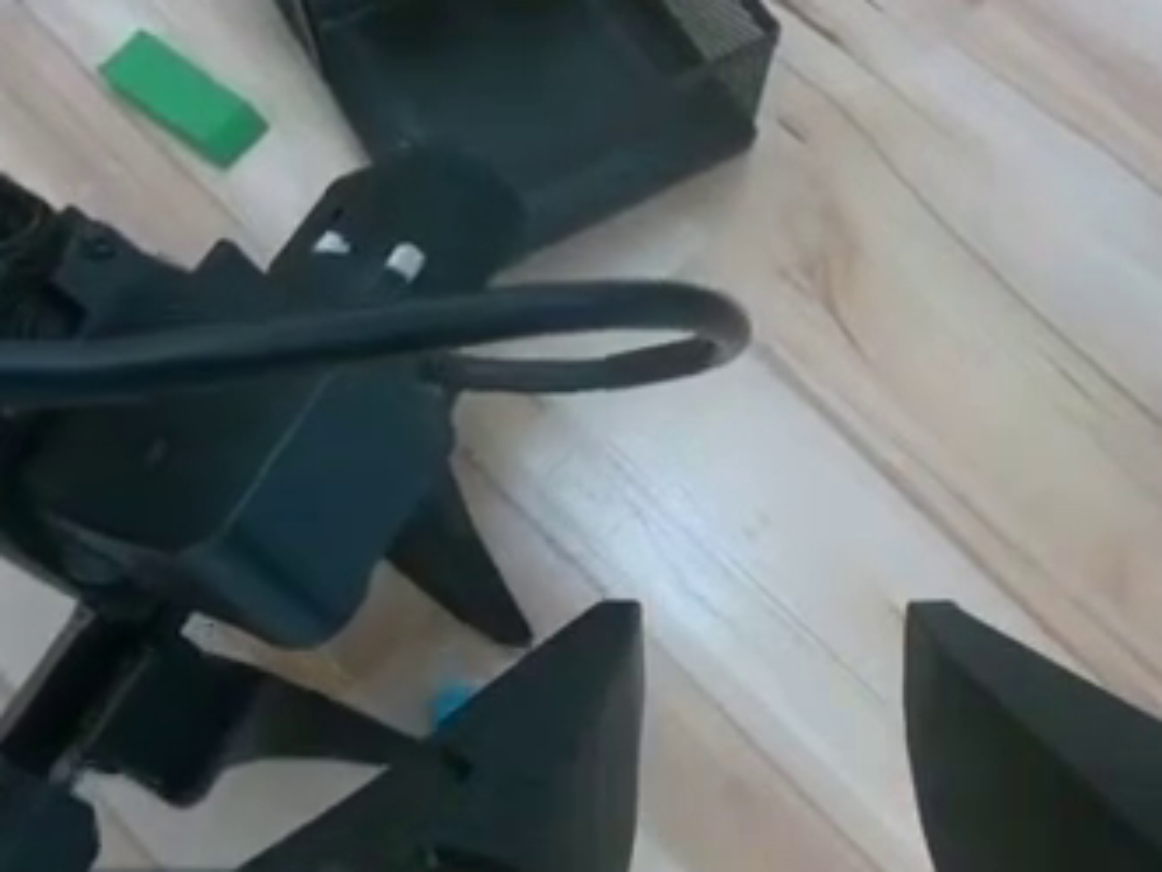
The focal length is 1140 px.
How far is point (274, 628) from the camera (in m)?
0.179
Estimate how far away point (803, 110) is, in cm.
35.5
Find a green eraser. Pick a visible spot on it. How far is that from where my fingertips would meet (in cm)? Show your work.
Where the fingertips would meet: pixel (777, 639), depth ~ 10.9 cm
Green eraser: pixel (187, 99), depth ~ 33.4 cm
Forward = object depth - fingertip depth = 33.4 - 10.9 = 22.5 cm
Right of the fingertips ~ -15.2 cm
Down from the fingertips ~ -12.0 cm
Distance = sqrt(forward**2 + right**2 + down**2) = sqrt(22.5**2 + (-15.2)**2 + (-12.0)**2) = 29.7 cm
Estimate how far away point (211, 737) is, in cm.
22.5
